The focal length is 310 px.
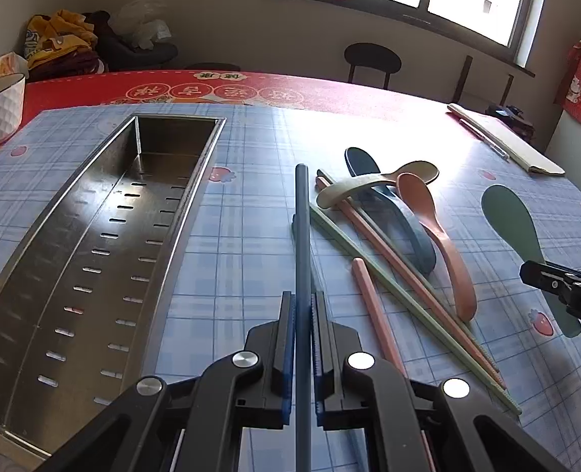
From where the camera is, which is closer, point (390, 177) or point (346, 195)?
point (346, 195)

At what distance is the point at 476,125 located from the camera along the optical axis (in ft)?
1.664

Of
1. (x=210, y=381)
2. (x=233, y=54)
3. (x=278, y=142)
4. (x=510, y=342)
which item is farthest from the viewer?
(x=233, y=54)

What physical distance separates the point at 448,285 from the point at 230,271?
0.153 m

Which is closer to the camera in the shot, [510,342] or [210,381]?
[210,381]

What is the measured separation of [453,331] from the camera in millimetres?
171

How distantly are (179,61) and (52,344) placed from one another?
1.274 metres

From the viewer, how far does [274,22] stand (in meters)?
1.036

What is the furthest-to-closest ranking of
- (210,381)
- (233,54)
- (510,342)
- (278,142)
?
1. (233,54)
2. (278,142)
3. (510,342)
4. (210,381)

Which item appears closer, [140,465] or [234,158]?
[140,465]

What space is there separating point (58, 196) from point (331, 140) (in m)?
0.289

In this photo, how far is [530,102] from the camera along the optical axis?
52.57 inches

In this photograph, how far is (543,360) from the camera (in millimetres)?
156

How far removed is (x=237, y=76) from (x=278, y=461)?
22.73 inches

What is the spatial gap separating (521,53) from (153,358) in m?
2.074

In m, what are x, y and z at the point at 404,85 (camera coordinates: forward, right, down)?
(1.272, 0.535, -0.702)

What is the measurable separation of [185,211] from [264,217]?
7.8cm

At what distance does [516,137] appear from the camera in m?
0.550

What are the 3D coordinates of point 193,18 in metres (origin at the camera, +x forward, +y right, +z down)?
(0.975, -0.395, -0.856)

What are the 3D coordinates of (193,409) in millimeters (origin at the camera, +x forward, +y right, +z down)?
(57, -21, 37)

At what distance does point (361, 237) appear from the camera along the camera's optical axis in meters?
0.230

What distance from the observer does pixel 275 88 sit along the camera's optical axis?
48.6cm

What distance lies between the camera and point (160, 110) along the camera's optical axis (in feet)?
1.190
